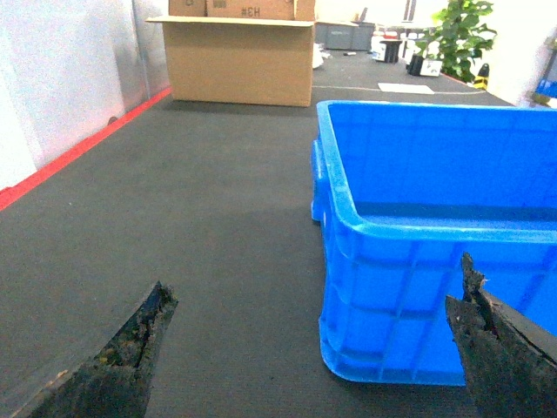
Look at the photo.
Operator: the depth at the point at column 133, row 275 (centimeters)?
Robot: 43.3 centimeters
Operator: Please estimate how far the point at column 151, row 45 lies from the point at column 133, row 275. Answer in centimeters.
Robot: 103.9 centimeters
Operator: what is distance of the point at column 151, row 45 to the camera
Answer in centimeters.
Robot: 119.0 centimeters
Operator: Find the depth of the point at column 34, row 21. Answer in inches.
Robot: 27.0 inches
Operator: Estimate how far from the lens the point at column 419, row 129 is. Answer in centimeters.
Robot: 50.9 centimeters
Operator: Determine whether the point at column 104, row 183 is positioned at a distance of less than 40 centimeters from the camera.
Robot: no
